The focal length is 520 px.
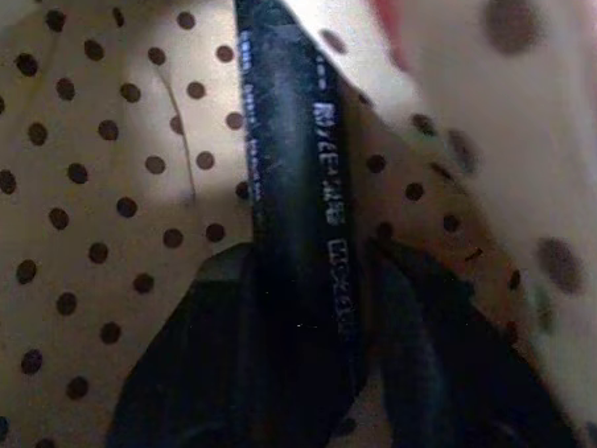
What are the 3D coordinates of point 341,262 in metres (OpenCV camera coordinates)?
(0.008, 0.007, 0.097)

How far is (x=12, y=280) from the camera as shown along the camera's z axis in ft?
0.301

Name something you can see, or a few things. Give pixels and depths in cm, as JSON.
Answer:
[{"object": "dark marker", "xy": [289, 123], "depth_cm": 9.5}]

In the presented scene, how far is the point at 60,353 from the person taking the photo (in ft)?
0.308

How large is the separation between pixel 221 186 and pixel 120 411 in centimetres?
5.5

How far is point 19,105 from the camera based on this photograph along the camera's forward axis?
0.312ft

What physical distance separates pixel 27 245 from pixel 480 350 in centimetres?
7.8

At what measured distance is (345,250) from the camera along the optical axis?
97mm

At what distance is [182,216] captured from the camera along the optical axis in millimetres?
105

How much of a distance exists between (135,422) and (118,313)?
4.1cm

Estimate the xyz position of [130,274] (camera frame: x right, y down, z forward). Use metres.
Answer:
(-0.032, 0.010, 0.100)

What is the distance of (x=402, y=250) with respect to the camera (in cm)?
9.4

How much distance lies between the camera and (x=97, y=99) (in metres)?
0.100

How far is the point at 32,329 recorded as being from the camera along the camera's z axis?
0.092m

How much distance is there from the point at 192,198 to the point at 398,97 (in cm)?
4.6
